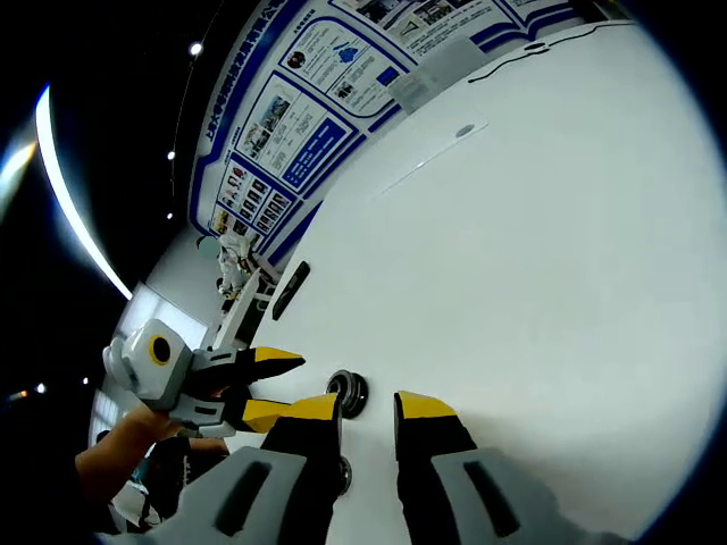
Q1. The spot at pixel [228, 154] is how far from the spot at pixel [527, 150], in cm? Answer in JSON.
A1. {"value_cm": 311.3}

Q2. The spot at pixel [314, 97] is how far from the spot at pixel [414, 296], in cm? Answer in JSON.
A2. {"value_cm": 226.2}

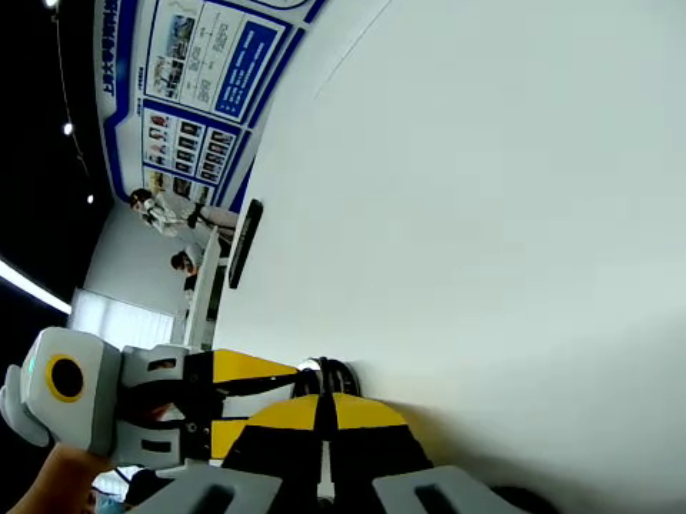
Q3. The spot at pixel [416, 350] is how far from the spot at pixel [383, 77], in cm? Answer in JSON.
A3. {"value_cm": 20.2}

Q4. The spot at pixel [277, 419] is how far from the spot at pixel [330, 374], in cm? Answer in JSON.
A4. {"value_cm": 5.5}

